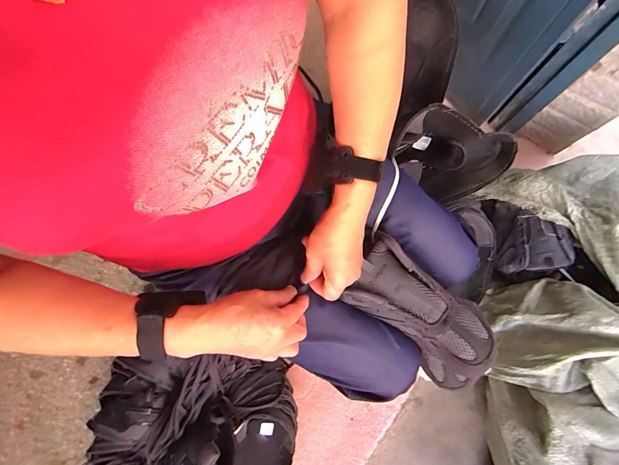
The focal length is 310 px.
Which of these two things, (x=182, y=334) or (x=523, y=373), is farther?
(x=523, y=373)

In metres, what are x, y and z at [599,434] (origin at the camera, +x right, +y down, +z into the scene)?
(0.462, 0.322, 0.499)

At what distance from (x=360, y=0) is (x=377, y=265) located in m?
0.266

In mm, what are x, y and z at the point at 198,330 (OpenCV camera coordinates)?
(-103, 90, 288)

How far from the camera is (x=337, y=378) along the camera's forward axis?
1.327ft

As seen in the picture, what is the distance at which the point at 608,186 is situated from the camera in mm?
661

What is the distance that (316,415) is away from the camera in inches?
30.68

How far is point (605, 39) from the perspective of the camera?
60.8 centimetres

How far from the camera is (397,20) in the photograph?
269 millimetres

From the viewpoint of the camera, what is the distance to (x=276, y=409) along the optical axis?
659 mm

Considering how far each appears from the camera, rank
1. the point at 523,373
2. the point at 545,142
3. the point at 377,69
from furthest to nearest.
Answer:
1. the point at 545,142
2. the point at 523,373
3. the point at 377,69

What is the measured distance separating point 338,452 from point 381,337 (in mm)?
536

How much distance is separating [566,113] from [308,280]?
0.851 metres

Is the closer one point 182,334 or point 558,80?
point 182,334

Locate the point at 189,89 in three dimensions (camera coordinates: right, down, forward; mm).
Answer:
(-58, -69, 151)

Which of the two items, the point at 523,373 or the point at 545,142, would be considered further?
the point at 545,142

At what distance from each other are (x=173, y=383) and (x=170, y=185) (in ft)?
2.011

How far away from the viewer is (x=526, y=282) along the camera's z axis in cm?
63.9

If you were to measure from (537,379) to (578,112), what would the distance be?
0.650 m

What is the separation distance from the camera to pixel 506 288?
671mm

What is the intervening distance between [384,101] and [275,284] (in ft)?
0.783

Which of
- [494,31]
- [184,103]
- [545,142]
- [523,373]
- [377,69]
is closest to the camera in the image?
[184,103]

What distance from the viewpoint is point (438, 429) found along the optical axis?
79.0cm
